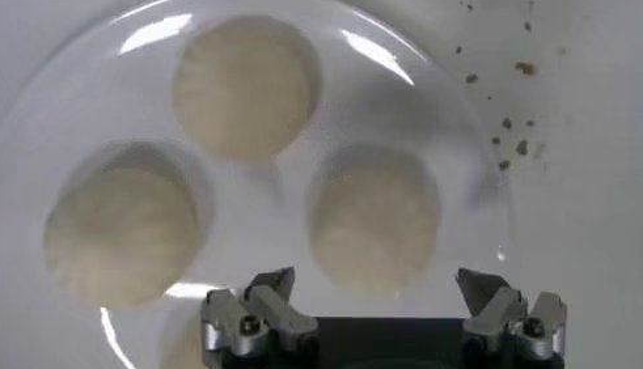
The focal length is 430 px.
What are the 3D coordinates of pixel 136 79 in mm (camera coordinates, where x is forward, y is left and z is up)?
(268, 111, 64)

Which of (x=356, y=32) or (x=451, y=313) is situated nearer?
(x=356, y=32)

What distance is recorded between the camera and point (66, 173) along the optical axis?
0.883 feet

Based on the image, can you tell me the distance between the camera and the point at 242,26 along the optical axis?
26.4cm

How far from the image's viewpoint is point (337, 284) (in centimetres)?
28.4

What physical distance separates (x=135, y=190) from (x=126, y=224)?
0.070ft

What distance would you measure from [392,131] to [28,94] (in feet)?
0.70

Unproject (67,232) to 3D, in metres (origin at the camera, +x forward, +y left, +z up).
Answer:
(0.233, 0.131, -0.025)

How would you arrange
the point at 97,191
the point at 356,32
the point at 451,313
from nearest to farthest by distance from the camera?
1. the point at 97,191
2. the point at 356,32
3. the point at 451,313

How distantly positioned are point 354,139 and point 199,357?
0.516 ft

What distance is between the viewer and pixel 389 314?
0.29 metres

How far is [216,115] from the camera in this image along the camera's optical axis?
0.876 feet

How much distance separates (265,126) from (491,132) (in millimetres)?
155

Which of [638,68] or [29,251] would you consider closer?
[29,251]

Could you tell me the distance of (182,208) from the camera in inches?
10.22

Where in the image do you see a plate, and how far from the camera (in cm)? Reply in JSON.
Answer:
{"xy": [51, 104], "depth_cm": 25.9}

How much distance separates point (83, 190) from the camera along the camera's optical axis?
0.807ft

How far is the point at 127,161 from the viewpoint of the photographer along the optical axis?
27.6cm
